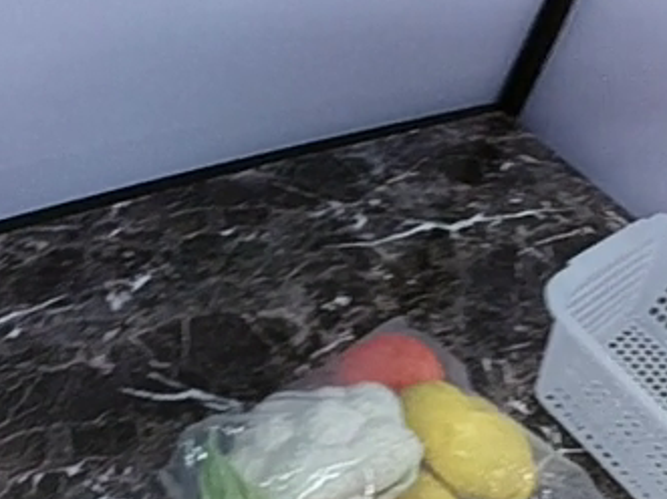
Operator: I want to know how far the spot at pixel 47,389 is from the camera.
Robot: about 41.2 cm
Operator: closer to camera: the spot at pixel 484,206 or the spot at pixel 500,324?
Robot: the spot at pixel 500,324
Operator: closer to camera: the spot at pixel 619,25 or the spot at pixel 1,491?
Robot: the spot at pixel 1,491
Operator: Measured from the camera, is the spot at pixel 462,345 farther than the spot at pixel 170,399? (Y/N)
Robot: Y
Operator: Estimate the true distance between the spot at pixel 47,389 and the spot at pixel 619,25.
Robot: about 79.4 cm
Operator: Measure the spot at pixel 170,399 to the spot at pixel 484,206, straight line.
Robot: about 41.2 cm
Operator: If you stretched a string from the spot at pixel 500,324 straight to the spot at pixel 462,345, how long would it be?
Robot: about 5.1 cm
